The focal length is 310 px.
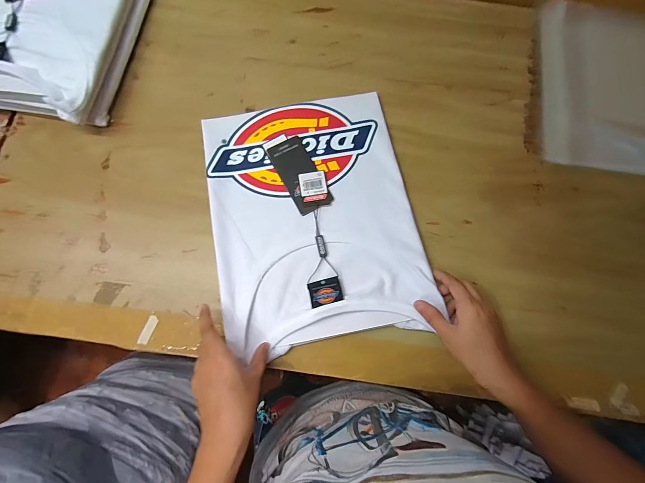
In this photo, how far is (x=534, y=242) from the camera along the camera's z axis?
42.8 centimetres

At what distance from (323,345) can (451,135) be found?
1.145 feet

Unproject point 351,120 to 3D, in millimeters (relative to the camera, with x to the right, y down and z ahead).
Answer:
(41, -173, 439)

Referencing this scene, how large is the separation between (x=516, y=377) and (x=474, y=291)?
9.2 cm

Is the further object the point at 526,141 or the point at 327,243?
the point at 526,141

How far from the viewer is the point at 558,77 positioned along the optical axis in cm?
47.6

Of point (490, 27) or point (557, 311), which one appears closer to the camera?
point (557, 311)

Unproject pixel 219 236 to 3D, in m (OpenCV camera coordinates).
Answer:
(-0.131, -0.006, 0.392)

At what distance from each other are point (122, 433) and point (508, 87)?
35.21 inches

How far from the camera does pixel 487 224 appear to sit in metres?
0.43

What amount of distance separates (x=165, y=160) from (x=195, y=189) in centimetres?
6.1

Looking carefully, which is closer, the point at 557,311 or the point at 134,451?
the point at 557,311

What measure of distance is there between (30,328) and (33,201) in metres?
0.17

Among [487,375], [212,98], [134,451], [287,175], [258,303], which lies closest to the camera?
[487,375]

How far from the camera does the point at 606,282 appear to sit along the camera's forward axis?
420mm

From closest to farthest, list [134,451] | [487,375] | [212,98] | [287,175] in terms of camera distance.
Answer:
[487,375]
[287,175]
[212,98]
[134,451]

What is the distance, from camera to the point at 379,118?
0.44m

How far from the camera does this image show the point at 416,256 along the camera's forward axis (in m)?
0.39

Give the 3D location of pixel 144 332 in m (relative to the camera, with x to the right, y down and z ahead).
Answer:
(-0.217, 0.111, 0.376)

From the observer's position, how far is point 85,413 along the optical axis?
59.7 centimetres

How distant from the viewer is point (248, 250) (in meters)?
0.39

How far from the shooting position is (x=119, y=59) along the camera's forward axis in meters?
0.45

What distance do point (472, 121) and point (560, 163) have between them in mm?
138
